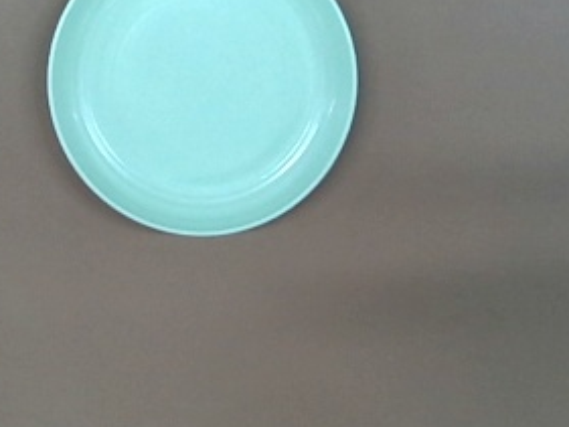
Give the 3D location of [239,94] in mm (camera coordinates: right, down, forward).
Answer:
(-31, -80, 522)

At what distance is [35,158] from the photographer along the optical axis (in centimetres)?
52.3

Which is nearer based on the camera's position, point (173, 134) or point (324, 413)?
point (173, 134)

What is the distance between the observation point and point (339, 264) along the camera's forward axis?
1.848 ft

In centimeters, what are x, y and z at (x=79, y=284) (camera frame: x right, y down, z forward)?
(-14.6, 5.0, 54.8)

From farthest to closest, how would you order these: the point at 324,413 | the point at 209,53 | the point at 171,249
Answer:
1. the point at 324,413
2. the point at 171,249
3. the point at 209,53

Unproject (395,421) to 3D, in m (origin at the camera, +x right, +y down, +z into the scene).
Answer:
(0.081, 0.155, 0.599)

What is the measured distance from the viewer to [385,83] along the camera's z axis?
0.54 m

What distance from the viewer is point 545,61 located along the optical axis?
542mm

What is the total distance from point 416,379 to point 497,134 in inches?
7.36

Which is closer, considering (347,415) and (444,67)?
(444,67)

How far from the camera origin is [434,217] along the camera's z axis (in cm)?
56.2

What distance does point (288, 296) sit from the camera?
1.856 ft

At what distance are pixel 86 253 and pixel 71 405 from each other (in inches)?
4.67

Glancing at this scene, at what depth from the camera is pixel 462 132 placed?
0.55m

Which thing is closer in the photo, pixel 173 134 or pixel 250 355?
pixel 173 134

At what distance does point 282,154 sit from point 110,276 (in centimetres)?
14.9

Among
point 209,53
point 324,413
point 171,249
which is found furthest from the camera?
point 324,413

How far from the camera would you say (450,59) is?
535mm

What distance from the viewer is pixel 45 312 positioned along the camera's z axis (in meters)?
0.55

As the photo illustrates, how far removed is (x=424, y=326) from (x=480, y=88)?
17.4cm

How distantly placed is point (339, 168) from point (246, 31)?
0.11m

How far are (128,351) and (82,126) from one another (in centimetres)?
16.9
